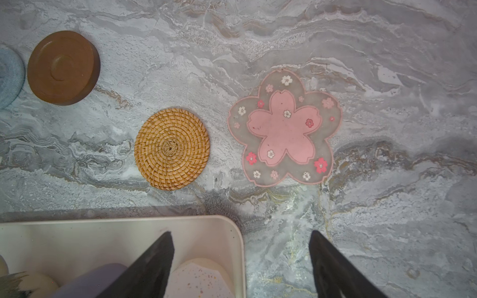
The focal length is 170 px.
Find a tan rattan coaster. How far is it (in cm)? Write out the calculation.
Location: (171, 146)
Edge pixels: (142, 175), (201, 122)
Size in the image = sqrt((201 - 142)**2 + (175 - 122)**2) = 79 px
Real size ~ 10.7 cm
Depth = focal length * real size / size in the image = 170 * 10.7 / 79 = 23.0 cm
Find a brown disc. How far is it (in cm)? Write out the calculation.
Location: (63, 62)
Edge pixels: (50, 102), (77, 33)
Size in the image = sqrt((77 - 50)**2 + (102 - 33)**2) = 74 px
Real size ~ 10.9 cm
Depth = focal length * real size / size in the image = 170 * 10.9 / 74 = 25.0 cm
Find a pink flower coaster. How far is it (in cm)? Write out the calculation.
Location: (284, 122)
Edge pixels: (229, 130), (339, 124)
Size in the image = sqrt((339 - 229)**2 + (130 - 124)**2) = 110 px
Real size ~ 14.8 cm
Depth = focal length * real size / size in the image = 170 * 14.8 / 110 = 22.9 cm
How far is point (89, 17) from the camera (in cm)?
27.5
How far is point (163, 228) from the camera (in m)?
0.224
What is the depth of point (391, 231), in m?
0.208
